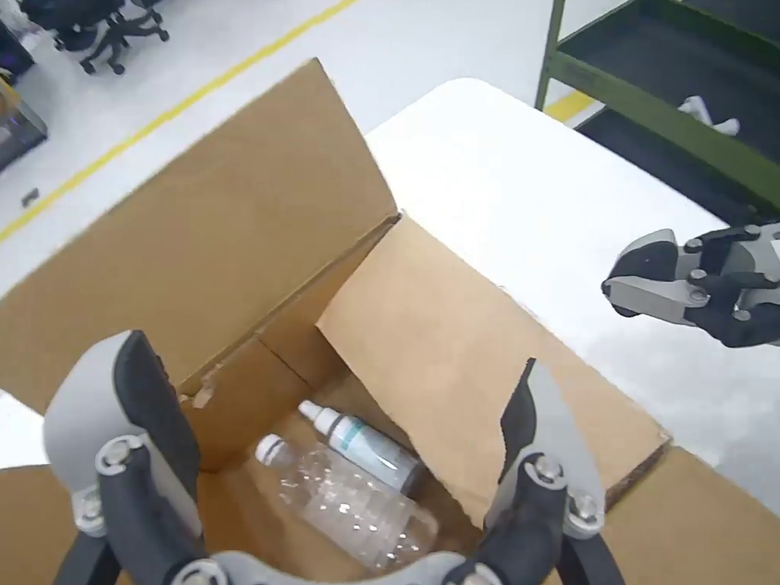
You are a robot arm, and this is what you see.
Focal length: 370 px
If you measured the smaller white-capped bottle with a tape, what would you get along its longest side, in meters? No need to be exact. 0.14 metres
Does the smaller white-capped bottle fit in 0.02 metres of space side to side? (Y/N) N
